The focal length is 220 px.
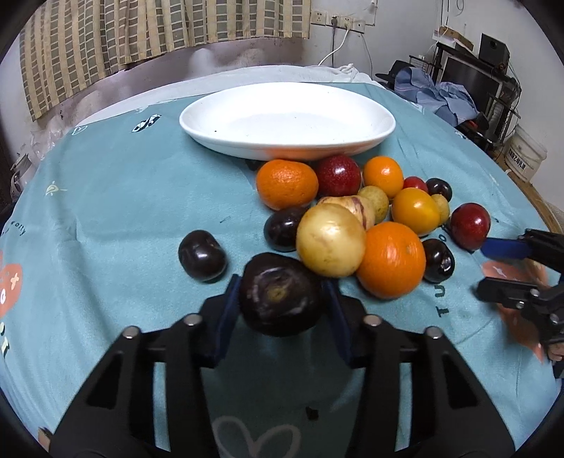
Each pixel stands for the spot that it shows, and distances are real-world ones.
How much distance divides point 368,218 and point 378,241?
2.4cm

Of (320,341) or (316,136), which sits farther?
(316,136)

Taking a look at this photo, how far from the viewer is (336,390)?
0.085 metres

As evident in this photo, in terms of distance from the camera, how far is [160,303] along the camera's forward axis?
11.4cm

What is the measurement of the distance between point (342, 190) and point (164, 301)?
14.6 centimetres

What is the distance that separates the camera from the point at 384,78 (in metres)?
0.921

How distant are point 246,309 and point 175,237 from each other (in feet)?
0.274

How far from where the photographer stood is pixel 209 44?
2.288ft

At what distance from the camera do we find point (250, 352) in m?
0.100

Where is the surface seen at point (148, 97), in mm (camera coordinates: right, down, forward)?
(-335, -319, 401)

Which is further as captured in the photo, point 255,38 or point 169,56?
point 255,38

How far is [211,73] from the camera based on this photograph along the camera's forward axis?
81.8 cm

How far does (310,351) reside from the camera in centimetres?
10.1

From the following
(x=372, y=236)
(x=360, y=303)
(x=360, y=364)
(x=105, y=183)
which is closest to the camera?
(x=360, y=364)

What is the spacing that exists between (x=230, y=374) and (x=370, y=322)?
0.249 ft

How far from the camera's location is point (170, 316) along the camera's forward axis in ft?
0.359

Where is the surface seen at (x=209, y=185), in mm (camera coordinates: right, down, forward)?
(-63, -33, 180)

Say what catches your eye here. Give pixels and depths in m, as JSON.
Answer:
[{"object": "bench", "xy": [116, 211], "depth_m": 0.159}, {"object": "big dark purple fruit", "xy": [280, 294], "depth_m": 0.097}]
